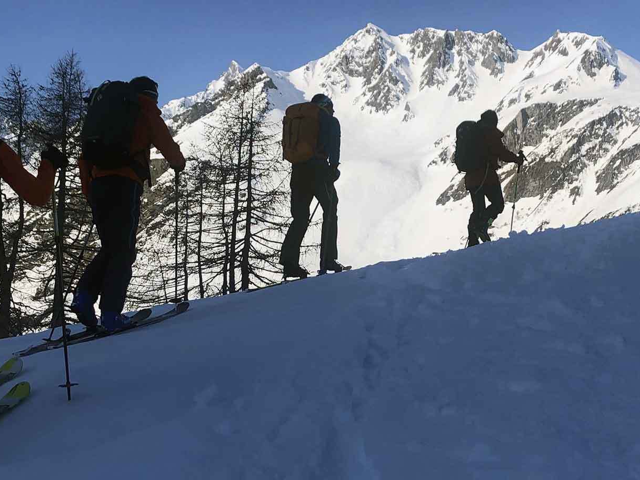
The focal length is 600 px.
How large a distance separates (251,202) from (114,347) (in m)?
15.2

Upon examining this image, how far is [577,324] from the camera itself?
168 inches

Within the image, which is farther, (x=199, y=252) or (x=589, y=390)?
(x=199, y=252)

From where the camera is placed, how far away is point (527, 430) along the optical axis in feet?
9.72

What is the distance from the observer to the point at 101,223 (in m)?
5.28

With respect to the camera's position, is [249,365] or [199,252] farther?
[199,252]

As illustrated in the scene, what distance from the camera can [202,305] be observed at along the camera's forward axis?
25.3 ft

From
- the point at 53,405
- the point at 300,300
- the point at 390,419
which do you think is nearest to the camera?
the point at 390,419

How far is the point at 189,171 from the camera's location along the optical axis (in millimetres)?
19753

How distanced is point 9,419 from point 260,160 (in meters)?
17.3

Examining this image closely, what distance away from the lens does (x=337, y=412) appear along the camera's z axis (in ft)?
10.9

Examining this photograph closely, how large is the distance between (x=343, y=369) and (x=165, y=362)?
1.43 m

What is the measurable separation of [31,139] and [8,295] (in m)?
4.20

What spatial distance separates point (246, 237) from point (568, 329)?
16647mm

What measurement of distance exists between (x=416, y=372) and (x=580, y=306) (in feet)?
5.41

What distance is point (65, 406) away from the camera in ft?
12.5

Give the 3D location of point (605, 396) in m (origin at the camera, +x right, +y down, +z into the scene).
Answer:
(1.51, 0.83, 3.25)

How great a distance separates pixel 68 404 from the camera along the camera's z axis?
383 cm

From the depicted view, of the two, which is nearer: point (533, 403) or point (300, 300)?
point (533, 403)

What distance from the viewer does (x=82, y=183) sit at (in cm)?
558

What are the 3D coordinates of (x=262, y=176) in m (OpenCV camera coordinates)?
(-2.00, -2.17, 20.47)

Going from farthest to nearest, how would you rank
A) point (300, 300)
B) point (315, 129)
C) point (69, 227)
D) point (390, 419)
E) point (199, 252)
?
point (199, 252) → point (69, 227) → point (315, 129) → point (300, 300) → point (390, 419)

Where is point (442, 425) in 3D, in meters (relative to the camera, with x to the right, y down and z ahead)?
(0.62, 0.95, 3.09)
